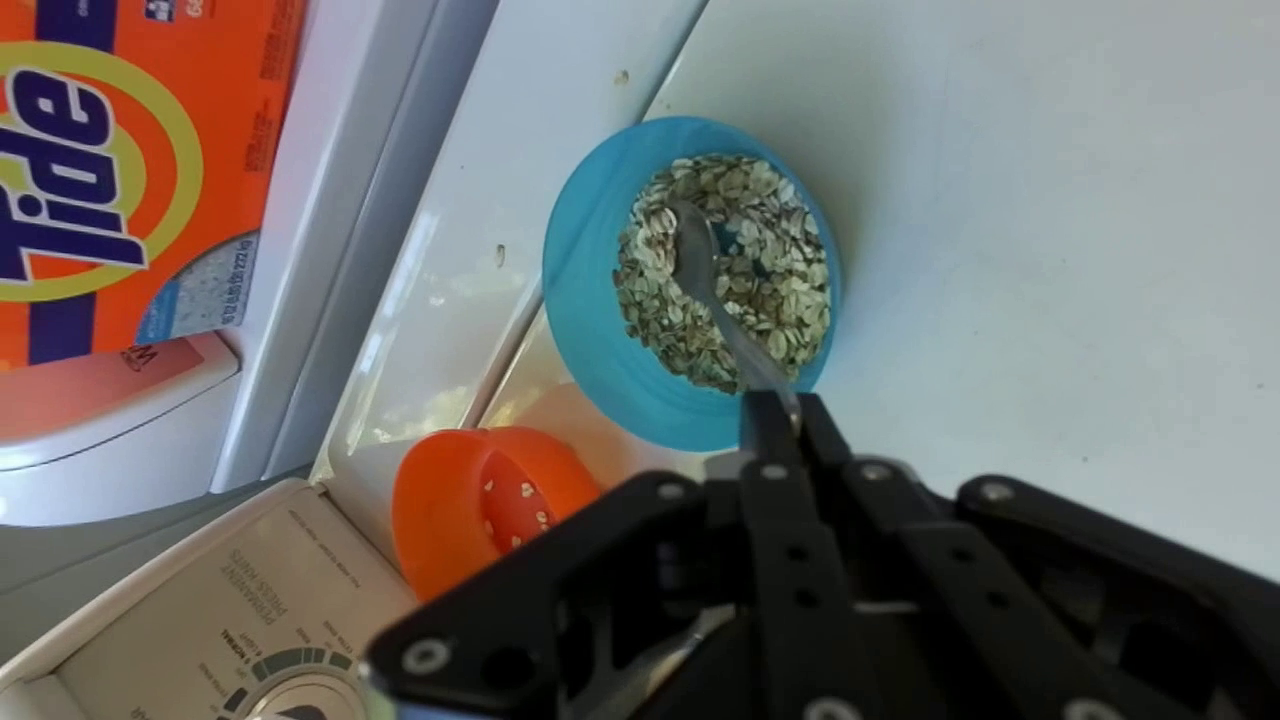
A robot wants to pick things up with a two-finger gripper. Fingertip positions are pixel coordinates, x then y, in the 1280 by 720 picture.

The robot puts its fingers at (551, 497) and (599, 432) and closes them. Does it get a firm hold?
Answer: Yes

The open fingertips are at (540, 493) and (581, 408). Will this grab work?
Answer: Yes

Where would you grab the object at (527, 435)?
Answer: [[514, 475], [566, 394]]

